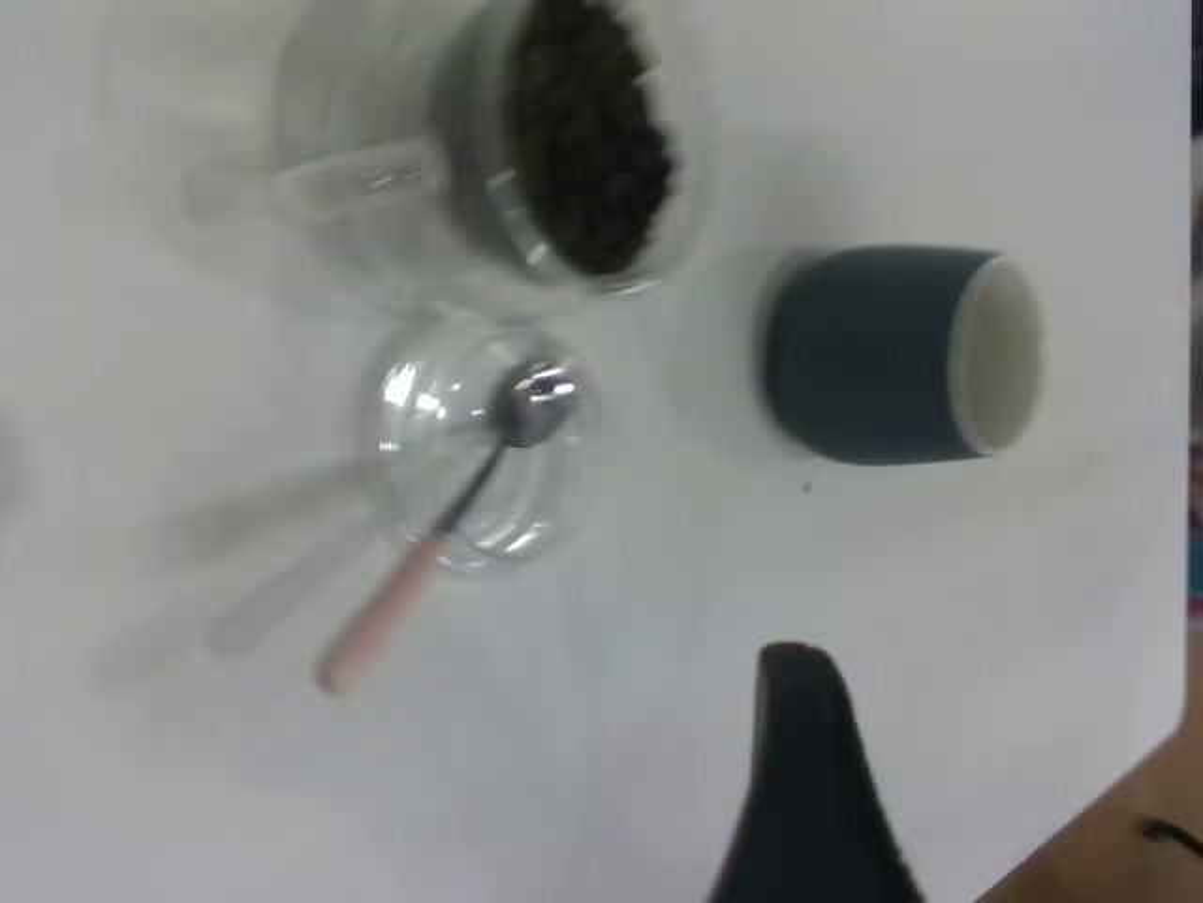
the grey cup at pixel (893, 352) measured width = 11.6cm
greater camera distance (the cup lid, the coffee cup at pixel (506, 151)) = The cup lid
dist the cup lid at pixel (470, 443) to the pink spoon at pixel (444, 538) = 3.3cm
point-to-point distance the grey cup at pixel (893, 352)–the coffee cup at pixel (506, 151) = 20.1cm
